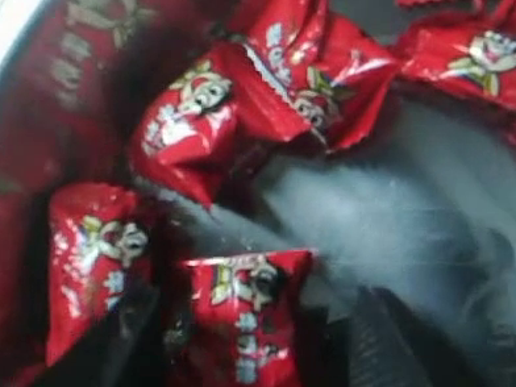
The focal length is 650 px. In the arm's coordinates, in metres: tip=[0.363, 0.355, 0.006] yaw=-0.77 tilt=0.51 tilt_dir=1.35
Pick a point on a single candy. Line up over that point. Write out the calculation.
Single candy: pixel (237, 362)
Going straight down, the gripper lands at: (261, 331)
Gap right in the image ≈ -0.004 m
Gap up in the image ≈ -0.006 m
Image right, in the arm's axes = (cos(yaw), sin(yaw)) = (cos(-0.77), sin(-0.77)) = (0.718, -0.696)
Image up, in the arm's axes = (-sin(yaw), cos(yaw)) = (0.696, 0.718)
Move = gap right * image right + gap up * image up = -0.004 * (0.718, -0.696) + (-0.006) * (0.696, 0.718) = (-0.007, -0.002) m
Goal = tip + move = (0.363, 0.355) + (-0.007, -0.002) = (0.356, 0.353) m
Distance to move = sqrt((-0.007)^2 + (-0.002)^2) = 0.007 m
Lined up before moving (within 0.02 m)? 0.007 < 0.02, so yes
